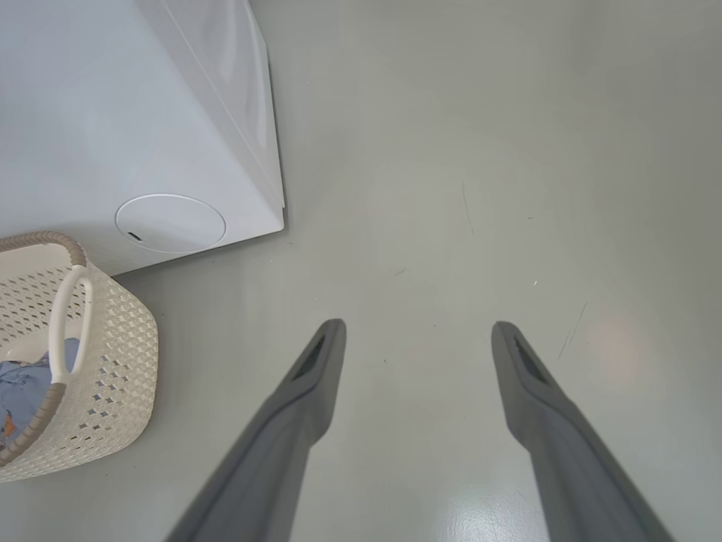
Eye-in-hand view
viewer distance to the spot at pixel 47,193: 14 inches
the spot at pixel 46,199 camera range: 14 inches
depth diff the spot at pixel 443,66 - the spot at pixel 699,477: 11 inches
range to the spot at pixel 130,506: 15 inches
estimated depth of the spot at pixel 370,336: 16 inches
the spot at pixel 571,263 z-depth: 15 inches
direct distance the spot at pixel 130,506–the spot at pixel 47,193: 12 inches
